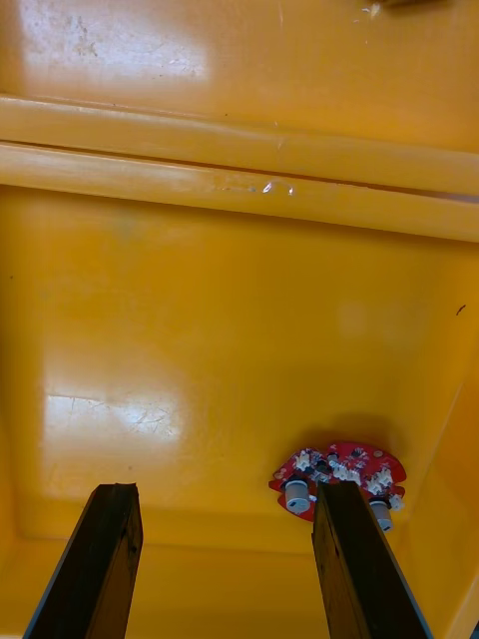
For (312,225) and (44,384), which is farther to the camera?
(44,384)

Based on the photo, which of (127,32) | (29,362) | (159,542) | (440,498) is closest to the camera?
(127,32)

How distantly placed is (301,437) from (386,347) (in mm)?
84

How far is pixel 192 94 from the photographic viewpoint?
0.194 m

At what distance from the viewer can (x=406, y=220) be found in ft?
0.506

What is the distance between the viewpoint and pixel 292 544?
0.308 meters

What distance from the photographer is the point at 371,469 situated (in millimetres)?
263

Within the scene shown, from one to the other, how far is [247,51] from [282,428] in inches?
8.77

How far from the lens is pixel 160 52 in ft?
0.614

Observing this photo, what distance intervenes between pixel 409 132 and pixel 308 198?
9.5cm

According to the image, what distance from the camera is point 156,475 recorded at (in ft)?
0.921

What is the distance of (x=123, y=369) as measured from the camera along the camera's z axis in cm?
24.9

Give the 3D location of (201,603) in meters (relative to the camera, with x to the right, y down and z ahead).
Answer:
(-0.021, 0.214, 0.282)

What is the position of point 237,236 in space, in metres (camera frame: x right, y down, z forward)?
(0.004, -0.041, 0.220)

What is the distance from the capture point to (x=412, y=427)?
26.9cm

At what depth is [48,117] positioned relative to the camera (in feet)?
0.454

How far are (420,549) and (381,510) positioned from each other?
0.053 metres

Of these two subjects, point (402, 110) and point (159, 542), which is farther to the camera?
point (159, 542)

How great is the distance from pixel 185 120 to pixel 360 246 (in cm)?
12.7

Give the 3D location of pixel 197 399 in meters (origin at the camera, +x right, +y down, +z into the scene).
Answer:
(-0.022, 0.059, 0.258)

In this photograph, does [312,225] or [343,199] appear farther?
[312,225]

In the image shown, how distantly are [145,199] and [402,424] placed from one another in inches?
8.95

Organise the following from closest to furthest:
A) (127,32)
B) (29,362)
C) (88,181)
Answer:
1. (88,181)
2. (127,32)
3. (29,362)
